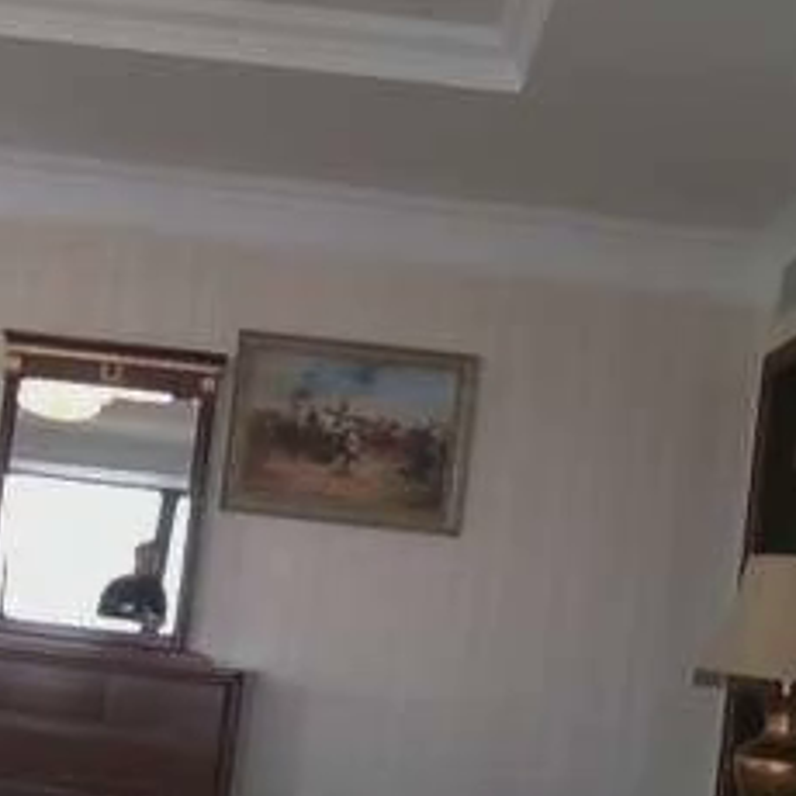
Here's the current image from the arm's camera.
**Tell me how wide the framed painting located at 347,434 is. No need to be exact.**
76 cm

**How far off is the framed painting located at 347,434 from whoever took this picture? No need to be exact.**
441 cm

